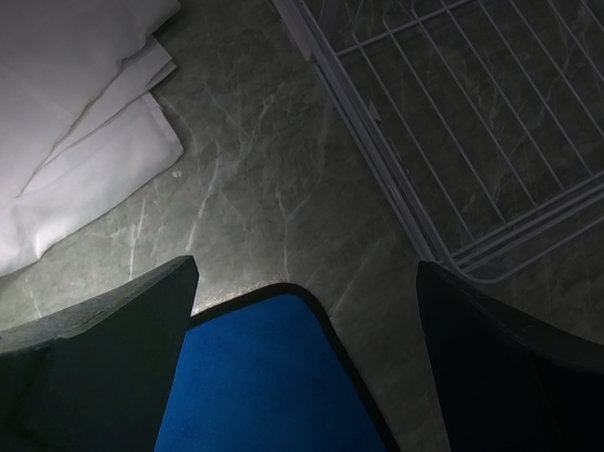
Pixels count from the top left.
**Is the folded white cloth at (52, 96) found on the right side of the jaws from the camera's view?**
No

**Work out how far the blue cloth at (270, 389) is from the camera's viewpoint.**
Around 0.316 metres

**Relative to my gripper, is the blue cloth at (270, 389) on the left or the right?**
Left

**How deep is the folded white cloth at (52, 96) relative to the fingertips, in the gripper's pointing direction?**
Around 0.210 metres

